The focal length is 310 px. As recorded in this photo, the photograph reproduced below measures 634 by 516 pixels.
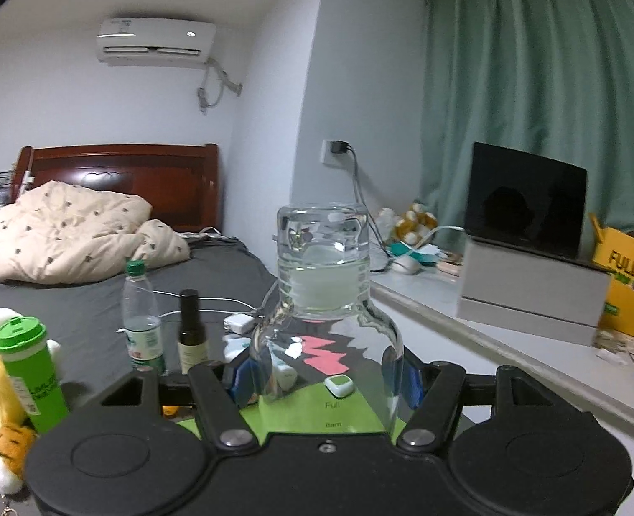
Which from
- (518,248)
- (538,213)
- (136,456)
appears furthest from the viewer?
(538,213)

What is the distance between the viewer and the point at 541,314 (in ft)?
1.339

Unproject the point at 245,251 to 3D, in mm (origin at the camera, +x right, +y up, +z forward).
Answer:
(-345, 34, 1484)

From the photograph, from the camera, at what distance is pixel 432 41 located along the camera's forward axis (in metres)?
1.142

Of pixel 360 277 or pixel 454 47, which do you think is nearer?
pixel 360 277

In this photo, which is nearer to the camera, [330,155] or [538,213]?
[538,213]

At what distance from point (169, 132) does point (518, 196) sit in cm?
202.8

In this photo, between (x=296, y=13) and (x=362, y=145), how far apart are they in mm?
779

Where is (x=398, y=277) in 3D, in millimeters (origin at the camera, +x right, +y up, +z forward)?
(194, -45, 721)

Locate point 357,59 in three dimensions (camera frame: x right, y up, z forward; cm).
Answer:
(15.5, 80.8, 106.5)

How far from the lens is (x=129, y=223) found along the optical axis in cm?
111.0

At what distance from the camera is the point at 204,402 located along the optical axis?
0.236ft

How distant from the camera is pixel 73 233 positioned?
0.918 meters

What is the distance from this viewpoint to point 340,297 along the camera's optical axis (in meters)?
0.112

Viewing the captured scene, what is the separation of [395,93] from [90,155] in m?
1.810

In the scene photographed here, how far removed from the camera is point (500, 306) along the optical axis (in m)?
0.440

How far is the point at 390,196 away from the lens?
1.244 metres

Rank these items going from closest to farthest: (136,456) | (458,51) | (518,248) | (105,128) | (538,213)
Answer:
(136,456), (518,248), (538,213), (458,51), (105,128)

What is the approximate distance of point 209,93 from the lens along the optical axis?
1862 mm

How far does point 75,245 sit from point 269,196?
80.1 centimetres

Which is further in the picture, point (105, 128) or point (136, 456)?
point (105, 128)

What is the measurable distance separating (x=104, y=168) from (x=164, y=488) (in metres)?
2.129

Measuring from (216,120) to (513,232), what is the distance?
199.1cm
